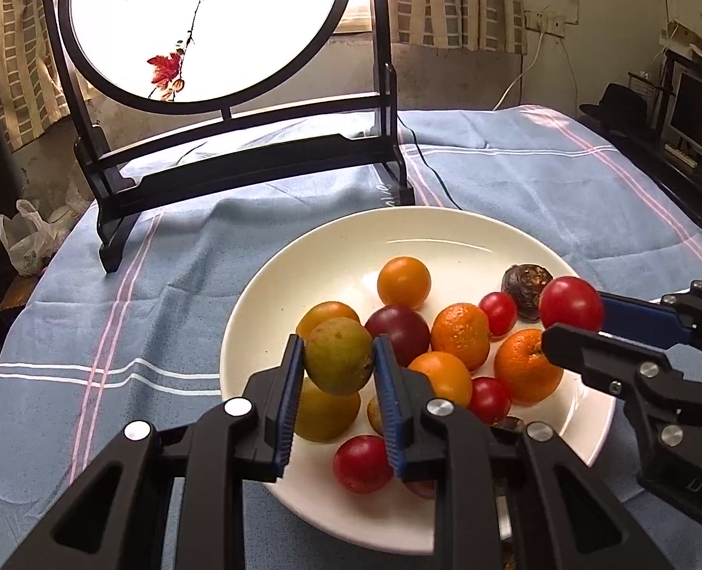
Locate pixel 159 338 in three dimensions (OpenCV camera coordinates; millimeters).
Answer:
(-146, 44, 223)

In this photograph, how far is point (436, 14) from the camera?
1.992ft

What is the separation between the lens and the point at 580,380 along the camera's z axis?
174 mm

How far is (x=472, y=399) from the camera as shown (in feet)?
0.531

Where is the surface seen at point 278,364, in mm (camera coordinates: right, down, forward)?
(-48, 53, 211)

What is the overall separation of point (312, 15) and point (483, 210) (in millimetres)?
270

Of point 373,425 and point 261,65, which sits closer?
point 373,425

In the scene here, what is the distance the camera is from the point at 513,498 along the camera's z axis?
0.206ft

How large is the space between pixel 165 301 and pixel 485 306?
24.5cm

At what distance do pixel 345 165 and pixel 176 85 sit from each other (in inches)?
8.06

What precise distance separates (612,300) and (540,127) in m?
0.537

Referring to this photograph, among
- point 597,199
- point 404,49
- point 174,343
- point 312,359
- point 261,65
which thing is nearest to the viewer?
point 312,359

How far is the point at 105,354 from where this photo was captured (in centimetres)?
22.1

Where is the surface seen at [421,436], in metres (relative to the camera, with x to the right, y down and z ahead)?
(0.018, 0.038, 0.075)

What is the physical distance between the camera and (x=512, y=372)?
165mm

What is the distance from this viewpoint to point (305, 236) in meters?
0.260

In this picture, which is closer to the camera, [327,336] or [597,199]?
[327,336]

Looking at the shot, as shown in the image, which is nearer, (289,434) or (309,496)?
(289,434)

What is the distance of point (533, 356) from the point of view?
6.41 inches

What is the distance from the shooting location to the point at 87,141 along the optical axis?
25.5cm

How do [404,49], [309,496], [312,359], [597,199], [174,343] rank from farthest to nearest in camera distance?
1. [404,49]
2. [597,199]
3. [174,343]
4. [309,496]
5. [312,359]

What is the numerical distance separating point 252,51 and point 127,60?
5.09 inches

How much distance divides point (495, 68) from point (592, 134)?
0.585 m
